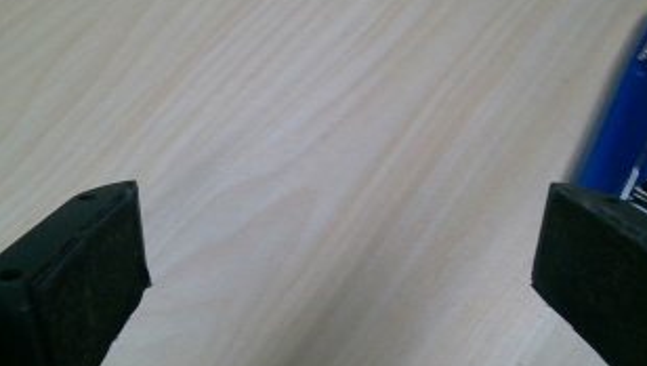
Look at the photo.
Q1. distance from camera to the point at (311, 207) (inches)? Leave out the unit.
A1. 7.3

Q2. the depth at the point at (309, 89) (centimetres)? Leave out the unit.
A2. 20.8

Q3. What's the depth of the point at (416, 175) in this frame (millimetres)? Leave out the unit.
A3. 193

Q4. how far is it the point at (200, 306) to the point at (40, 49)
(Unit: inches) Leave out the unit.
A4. 5.8

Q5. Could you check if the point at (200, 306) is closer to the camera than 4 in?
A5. no

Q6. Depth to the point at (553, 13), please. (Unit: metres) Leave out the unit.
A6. 0.228

